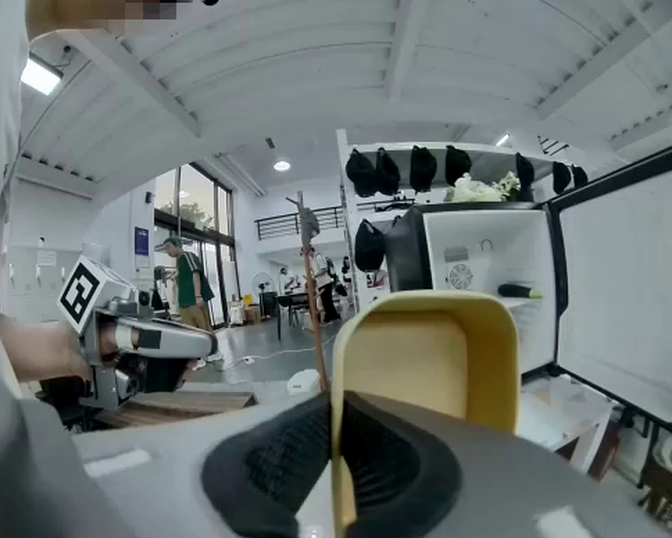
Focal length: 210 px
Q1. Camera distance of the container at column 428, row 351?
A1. 138 millimeters.

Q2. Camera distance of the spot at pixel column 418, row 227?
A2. 433 millimeters.

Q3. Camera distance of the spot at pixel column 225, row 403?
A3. 1495 millimeters.

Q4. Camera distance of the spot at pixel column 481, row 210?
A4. 430 millimeters.

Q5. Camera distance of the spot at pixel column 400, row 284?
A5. 613 millimeters.

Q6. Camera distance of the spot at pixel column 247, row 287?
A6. 5980 millimeters.

